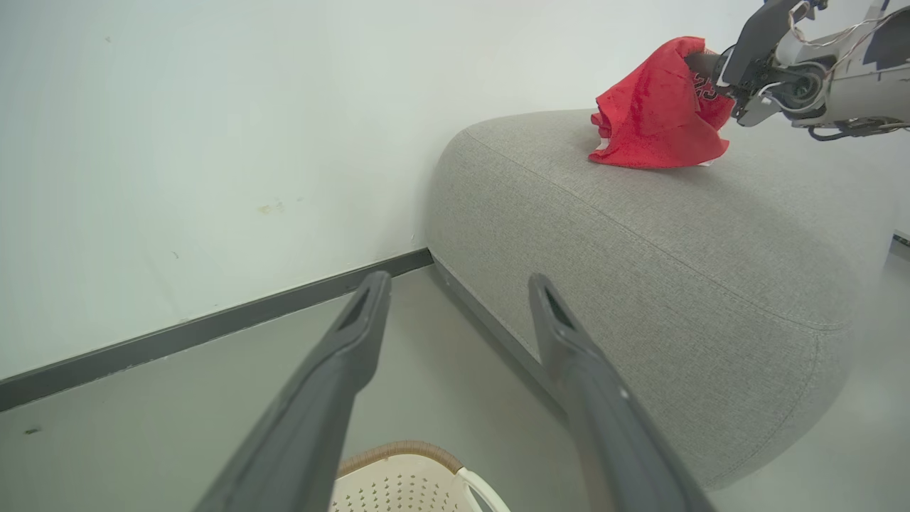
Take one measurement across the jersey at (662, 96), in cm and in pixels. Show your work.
Real span ≈ 13.9 cm
Endpoints: (659, 167), (666, 42)
Apparent span = √((666 - 659)² + (167 - 42)²) = 125 px
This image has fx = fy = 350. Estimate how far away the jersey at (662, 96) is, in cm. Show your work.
Distance from the camera = focal length × real span / apparent span = 350 × 13.9 / 125 = 38.9 cm
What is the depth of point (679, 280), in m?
0.32
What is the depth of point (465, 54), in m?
0.54
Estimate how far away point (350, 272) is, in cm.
65.3
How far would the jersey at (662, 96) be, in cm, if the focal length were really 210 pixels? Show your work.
Distance from the camera = focal length × real span / apparent span = 210 × 13.9 / 125 = 23.4 cm
